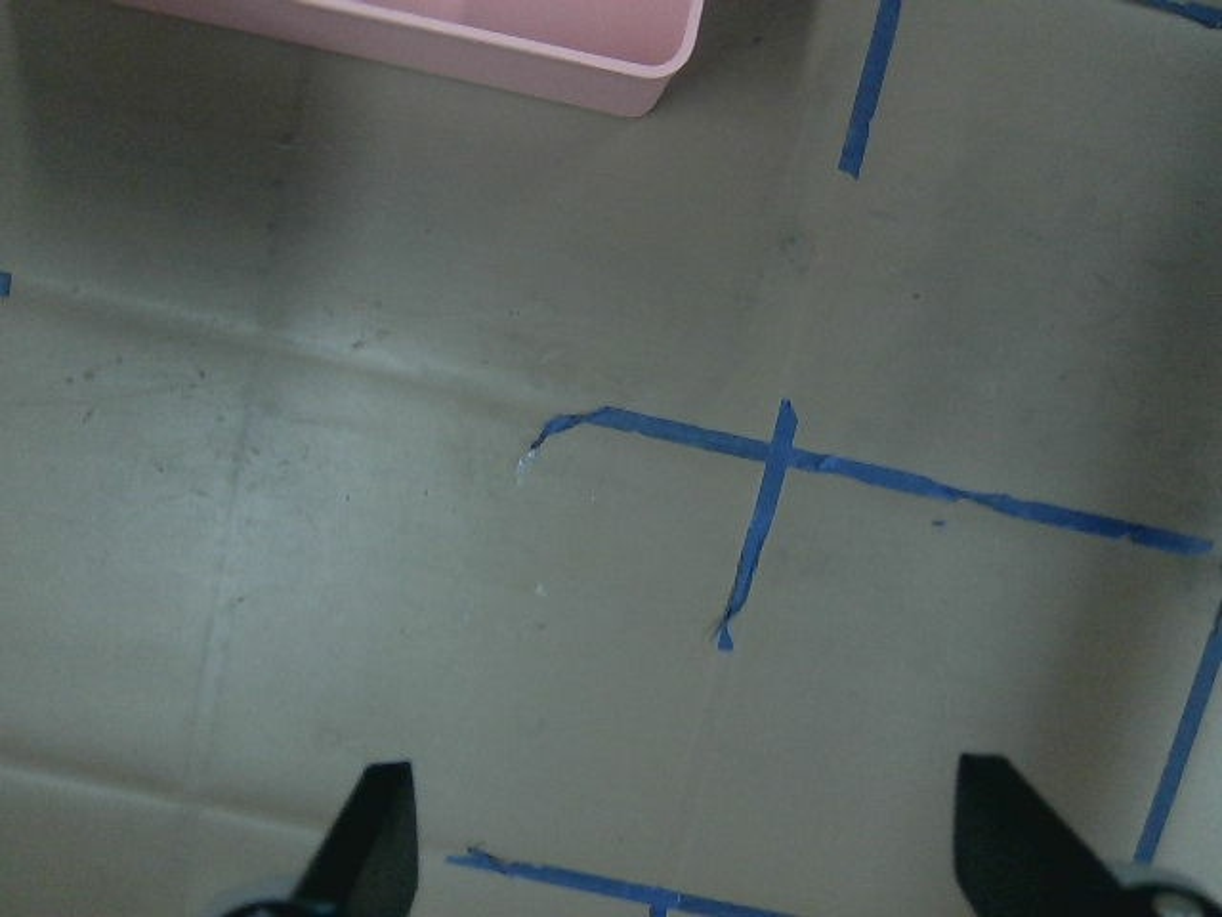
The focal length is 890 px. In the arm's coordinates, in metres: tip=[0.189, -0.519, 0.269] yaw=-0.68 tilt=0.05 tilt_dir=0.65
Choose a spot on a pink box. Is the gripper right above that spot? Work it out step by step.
Pink box: at (592, 33)
Going straight down, the gripper lands at: (635, 539)
Error right in the picture ~ -0.016 m
Error up in the picture ~ 0.233 m
Picture right, in the arm's axes = (cos(yaw), sin(yaw)) = (cos(-0.68), sin(-0.68)) = (0.778, -0.629)
Picture up, in the arm's axes = (-sin(yaw), cos(yaw)) = (0.629, 0.778)
Move = error right * picture right + error up * picture up = -0.016 * (0.778, -0.629) + 0.233 * (0.629, 0.778) = (0.134, 0.191) m
New position = tip + move = (0.189, -0.519) + (0.134, 0.191) = (0.323, -0.328) m
Distance to move = sqrt(0.134**2 + 0.191**2) = 0.233 m
Lined up (within 0.02 m)? 0.233 >= 0.02, so no
